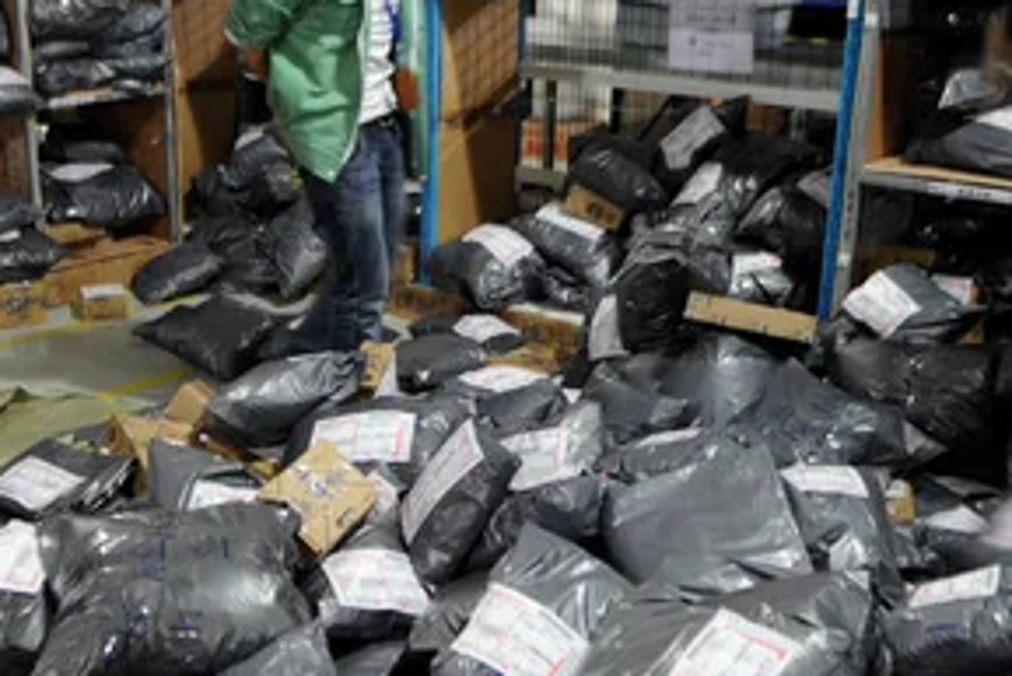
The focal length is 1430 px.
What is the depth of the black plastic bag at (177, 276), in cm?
545.3
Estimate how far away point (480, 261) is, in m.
4.789
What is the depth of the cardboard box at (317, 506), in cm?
290.0
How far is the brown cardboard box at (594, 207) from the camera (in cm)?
485.9
